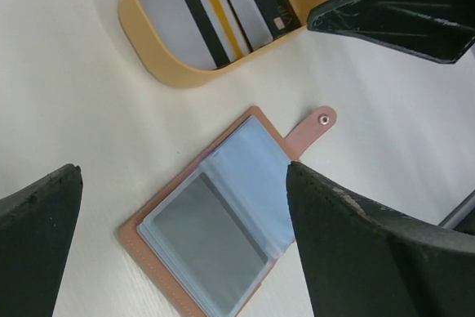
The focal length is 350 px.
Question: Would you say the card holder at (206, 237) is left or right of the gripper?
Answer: right

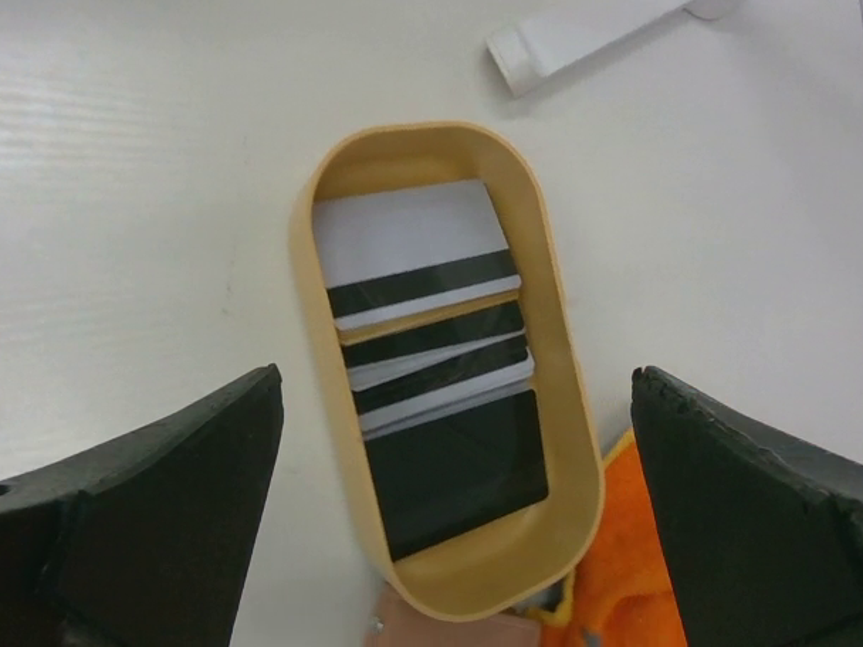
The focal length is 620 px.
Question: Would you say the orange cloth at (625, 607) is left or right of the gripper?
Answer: right

